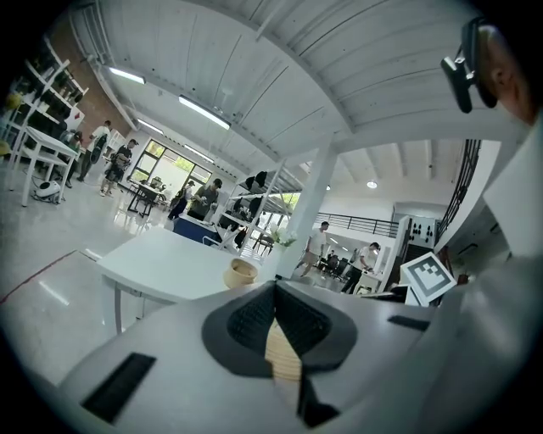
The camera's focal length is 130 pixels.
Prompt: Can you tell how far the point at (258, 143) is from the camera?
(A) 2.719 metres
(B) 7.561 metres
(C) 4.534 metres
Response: (A) 2.719 metres

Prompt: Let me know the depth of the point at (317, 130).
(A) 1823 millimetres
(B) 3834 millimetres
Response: (A) 1823 millimetres

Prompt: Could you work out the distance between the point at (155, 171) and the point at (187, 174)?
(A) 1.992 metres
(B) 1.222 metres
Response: (B) 1.222 metres

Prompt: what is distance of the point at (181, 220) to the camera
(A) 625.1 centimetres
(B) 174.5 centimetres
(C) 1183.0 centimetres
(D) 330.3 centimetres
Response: (B) 174.5 centimetres

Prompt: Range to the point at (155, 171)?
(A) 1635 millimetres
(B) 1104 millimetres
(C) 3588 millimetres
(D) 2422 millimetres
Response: (C) 3588 millimetres

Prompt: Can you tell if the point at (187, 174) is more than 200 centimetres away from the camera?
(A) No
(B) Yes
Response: (B) Yes

